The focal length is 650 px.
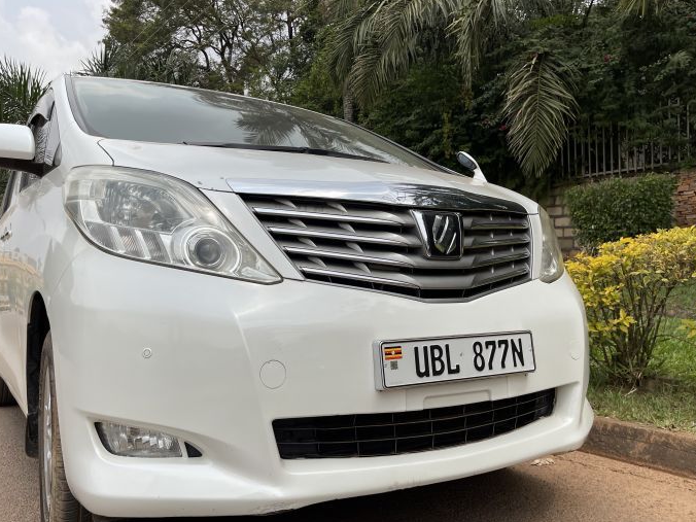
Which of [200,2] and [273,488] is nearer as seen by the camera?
[273,488]

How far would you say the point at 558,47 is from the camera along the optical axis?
29.5 ft

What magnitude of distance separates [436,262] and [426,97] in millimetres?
9503

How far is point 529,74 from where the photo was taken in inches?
336

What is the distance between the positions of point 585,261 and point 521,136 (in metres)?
5.27

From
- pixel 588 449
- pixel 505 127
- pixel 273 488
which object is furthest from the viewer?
pixel 505 127

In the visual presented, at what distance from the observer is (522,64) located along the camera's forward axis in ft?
28.8

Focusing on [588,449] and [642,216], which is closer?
[588,449]

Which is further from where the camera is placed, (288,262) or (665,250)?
(665,250)

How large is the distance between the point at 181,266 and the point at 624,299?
2.49 meters

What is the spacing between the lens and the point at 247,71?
21.4 m

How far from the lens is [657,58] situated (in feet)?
28.0

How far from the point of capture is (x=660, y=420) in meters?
3.02

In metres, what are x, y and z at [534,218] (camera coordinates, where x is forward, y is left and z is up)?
(2.37, -0.67, 0.15)

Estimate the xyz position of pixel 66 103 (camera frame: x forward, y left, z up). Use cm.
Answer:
(249, 108, 61)

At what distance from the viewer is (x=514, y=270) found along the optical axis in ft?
7.04

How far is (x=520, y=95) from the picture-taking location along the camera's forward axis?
27.8 ft

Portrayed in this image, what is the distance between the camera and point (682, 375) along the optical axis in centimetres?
366

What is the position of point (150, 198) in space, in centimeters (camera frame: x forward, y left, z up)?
(179, 54, 17)

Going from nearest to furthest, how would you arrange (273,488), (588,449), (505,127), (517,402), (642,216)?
1. (273,488)
2. (517,402)
3. (588,449)
4. (642,216)
5. (505,127)

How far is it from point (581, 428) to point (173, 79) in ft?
40.1

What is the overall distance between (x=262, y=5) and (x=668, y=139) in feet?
48.6

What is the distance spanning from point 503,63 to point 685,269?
278 inches
